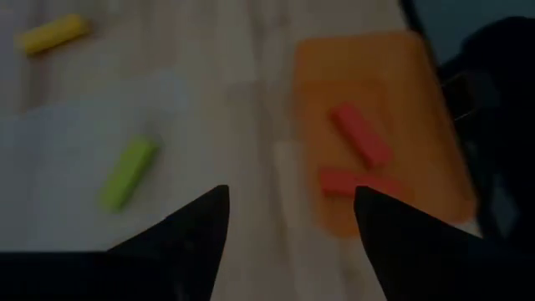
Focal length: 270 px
Would turning the camera right reduce the error in centring the lime green block at <128, 172>?
A. yes B. no
Answer: B
If the orange tray at <393, 100> were knocked straight sideways toward the farther of the photo's left and right edges, which edge would it head for, right or left?
A. left B. right
Answer: A
If the photo were rotated a quarter turn counterclockwise, would the lime green block at <128, 172> end up nearer the bottom or top?
A. top B. bottom
Answer: B
